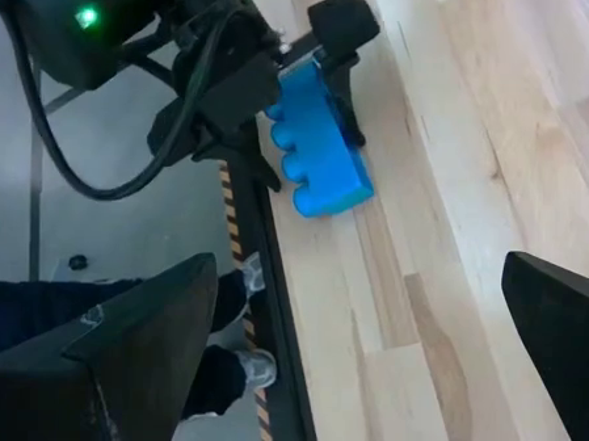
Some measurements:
Is the blue block @ 322,164 within a radius of 0.37 metres around the gripper fingertips?
1: No
2: Yes

2

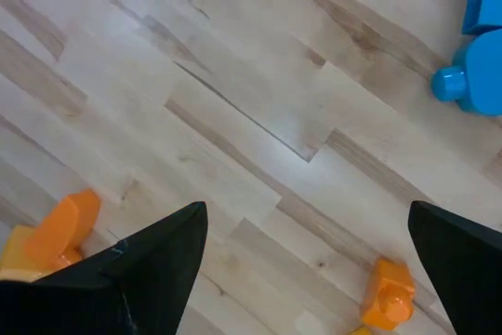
Is the blue block @ 481,82 within a radius of 0.1 metres around the gripper fingertips?
1: No
2: Yes

1

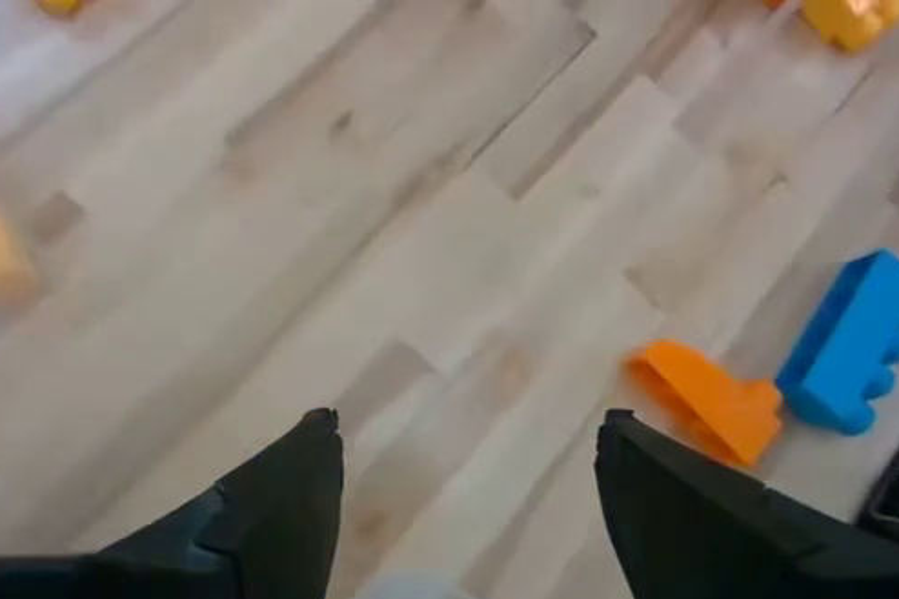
Is the blue block @ 856,339 within a radius of 0.2 metres around the gripper fingertips?
1: Yes
2: No

2

